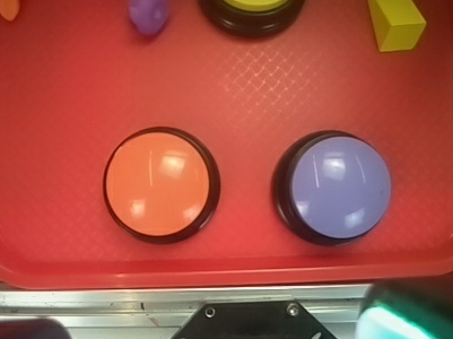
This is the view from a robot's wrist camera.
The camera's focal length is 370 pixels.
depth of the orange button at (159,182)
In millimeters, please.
about 249 millimeters
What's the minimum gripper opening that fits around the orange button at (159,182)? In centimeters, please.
about 7.8 centimeters
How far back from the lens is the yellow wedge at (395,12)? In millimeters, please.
about 272 millimeters
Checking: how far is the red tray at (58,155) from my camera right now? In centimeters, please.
about 28.1 centimeters
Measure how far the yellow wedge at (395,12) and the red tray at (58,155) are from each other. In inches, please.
about 10.9 inches
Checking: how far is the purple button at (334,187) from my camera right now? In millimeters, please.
about 252 millimeters
